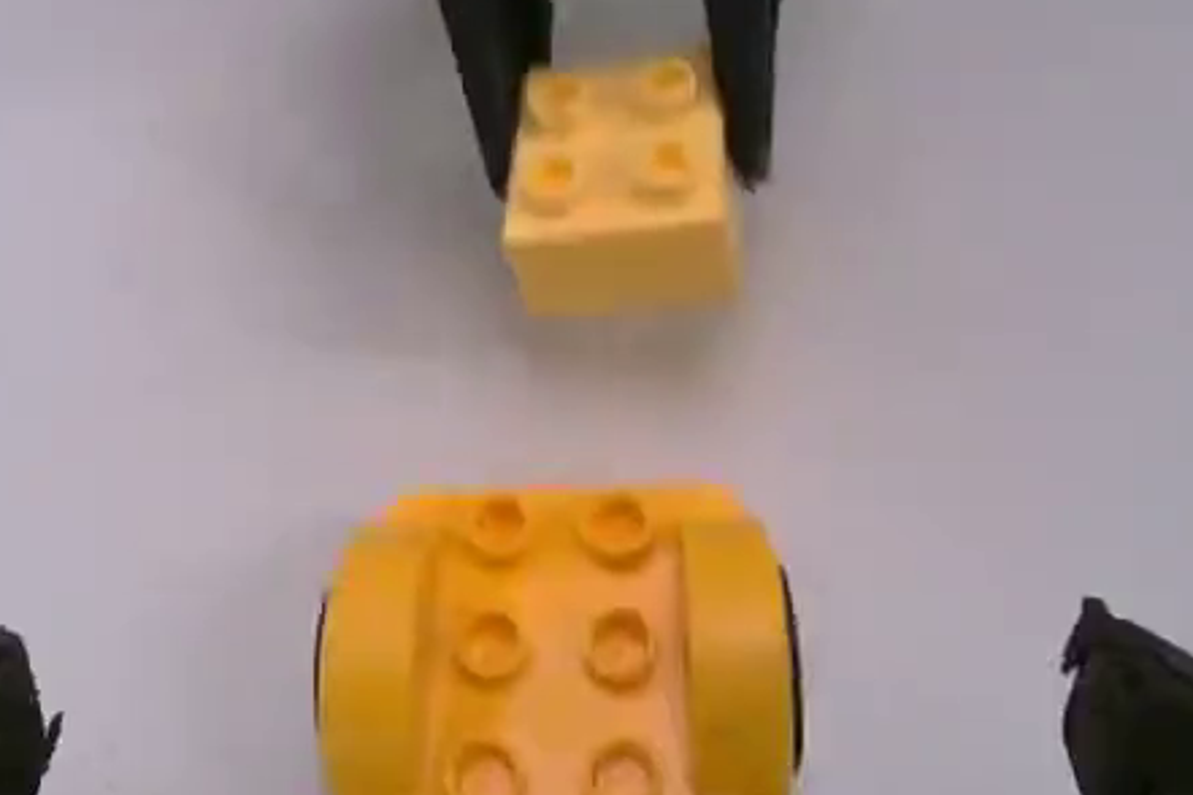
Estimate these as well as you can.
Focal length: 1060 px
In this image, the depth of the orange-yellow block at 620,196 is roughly 15 cm.
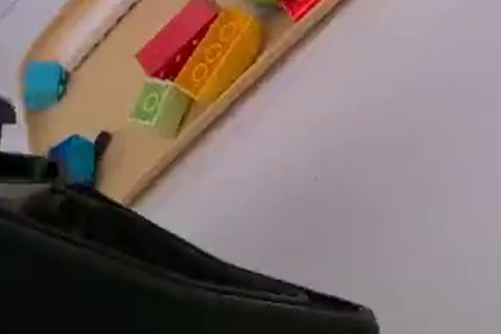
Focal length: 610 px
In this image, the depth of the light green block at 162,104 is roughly 40 cm.
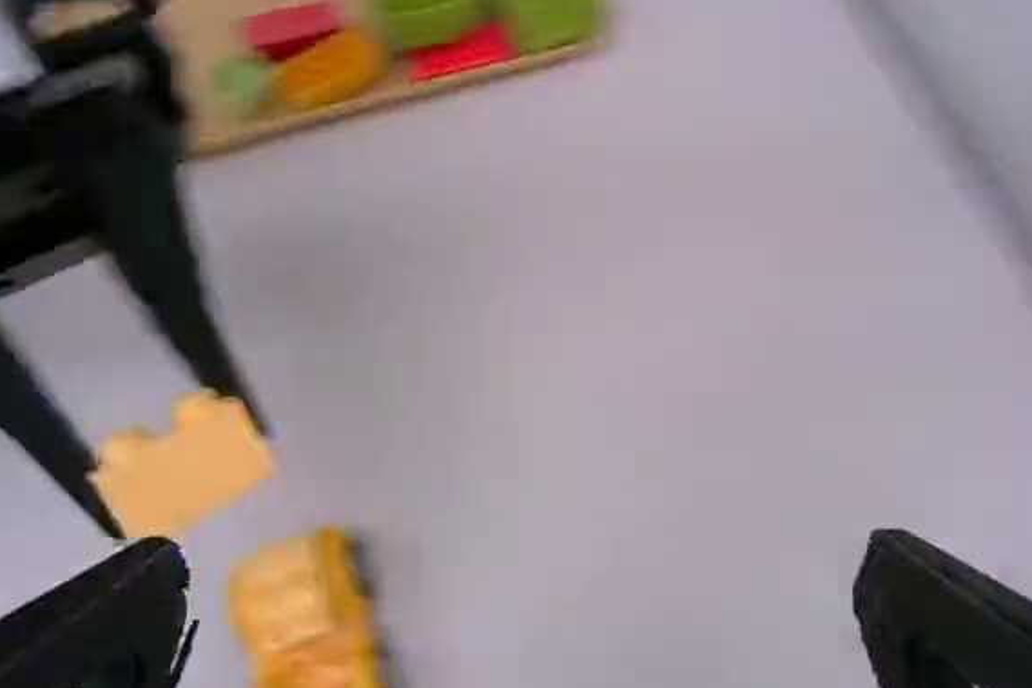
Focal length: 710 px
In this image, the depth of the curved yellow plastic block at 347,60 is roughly 45 cm.
